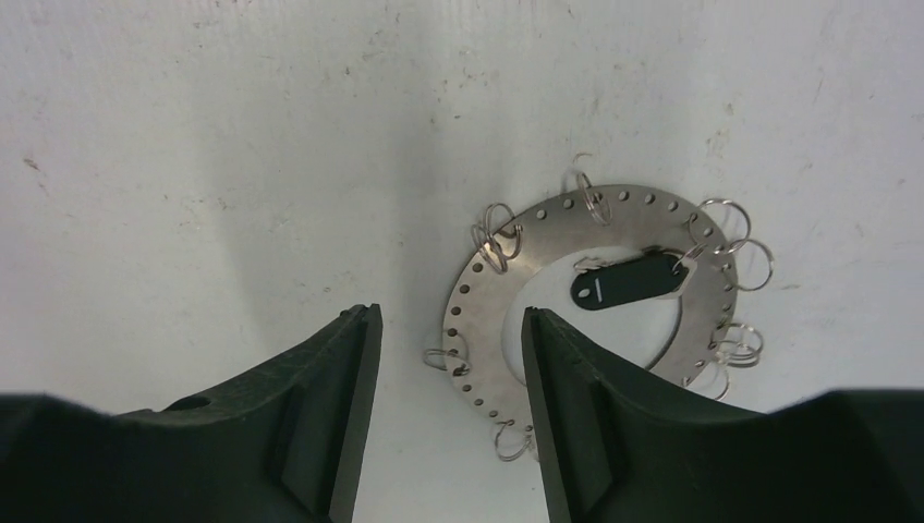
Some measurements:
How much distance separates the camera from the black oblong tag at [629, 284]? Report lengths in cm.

around 21.0cm

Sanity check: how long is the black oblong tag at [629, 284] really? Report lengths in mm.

around 49mm

